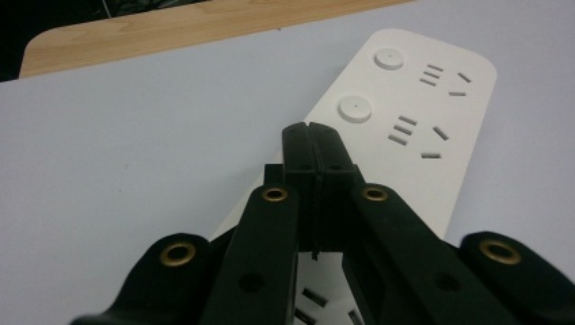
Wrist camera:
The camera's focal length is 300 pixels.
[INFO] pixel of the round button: (354, 109)
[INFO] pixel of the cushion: Not in frame
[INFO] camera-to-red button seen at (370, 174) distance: Not in frame
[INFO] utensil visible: No
